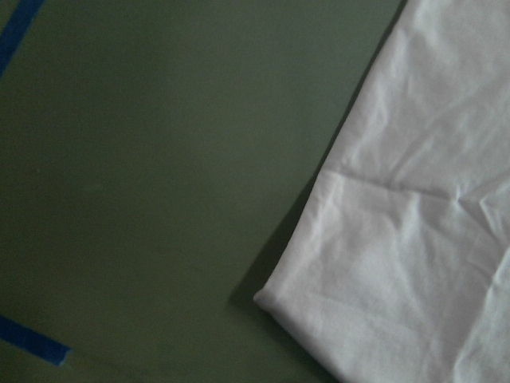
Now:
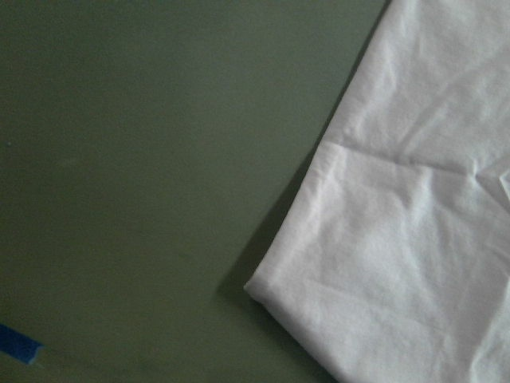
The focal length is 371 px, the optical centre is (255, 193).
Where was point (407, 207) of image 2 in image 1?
[398, 228]
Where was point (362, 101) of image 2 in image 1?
[357, 135]
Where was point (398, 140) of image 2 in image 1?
[389, 169]
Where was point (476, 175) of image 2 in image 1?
[459, 200]
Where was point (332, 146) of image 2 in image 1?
[331, 174]
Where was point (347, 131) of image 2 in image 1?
[344, 161]
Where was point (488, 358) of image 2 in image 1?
[470, 359]
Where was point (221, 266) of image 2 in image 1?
[234, 280]
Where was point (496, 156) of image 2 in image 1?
[476, 183]
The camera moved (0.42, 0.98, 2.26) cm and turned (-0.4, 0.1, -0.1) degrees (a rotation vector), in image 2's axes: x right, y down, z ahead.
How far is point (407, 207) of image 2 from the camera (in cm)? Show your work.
Same point in image 1: (398, 228)
Lens distortion: small
Corrected for the turn = (398, 228) rotated by (0.4, -0.1, 0.1) degrees = (397, 226)
Shift in y = 226 - 207 = 19 px
Pixels from centre = 226 - 193 = 33 px
Depth = (focal length * move down - pixels from centre * move ahead) / shift = (371 * 0.98 - 33 * 2.26) / 19 = (363.58 - 74.58) / 19 = 289 / 19 = 15.2 cm
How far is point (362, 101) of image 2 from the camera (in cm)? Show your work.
Same point in image 1: (357, 135)
Lens distortion: small
Corrected for the turn = (357, 135) rotated by (0.4, -0.1, 0.1) degrees = (357, 133)
Shift in y = 133 - 101 = 32 px
Pixels from centre = 133 - 193 = -60 px
Depth = (focal length * move down - pixels from centre * move ahead) / shift = (371 * 0.98 - (-60) * 2.26) / 32 = (363.58 - (-135.6)) / 32 = 499.18 / 32 = 15.6 cm
